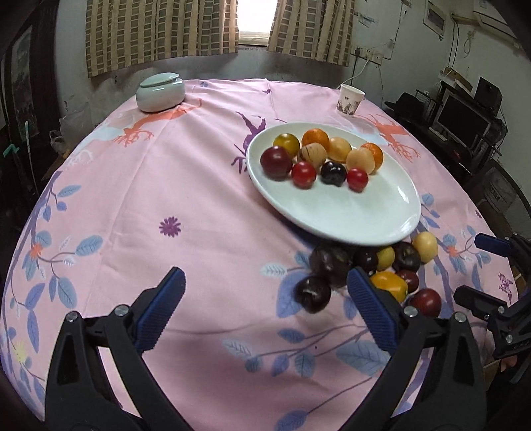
If the photo is flipped horizontally, on which side of the yellow fruit at [424, 243] would the red tomato at [303, 172] appear: right or left?
right
Scanning the image like a line of English text, which would you come to first, the yellow fruit at [424, 243] or the red tomato at [303, 172]?
the red tomato
Which way should the gripper drift, right or left, to steer clear of the pink printed cloth at [153, 193]?
right
If one arm comes in from the left edge of the photo and another from the right, which arm is nearer to the round tan speckled fruit at [360, 157], left or right?
right
With pixel columns counted from the left edge, is the pink printed cloth at [153, 193]'s column minus the centre column negative or positive?
negative
If I add a logo on one half, which half keeps it off the part of the white plate at [382, 214], right or left?
left
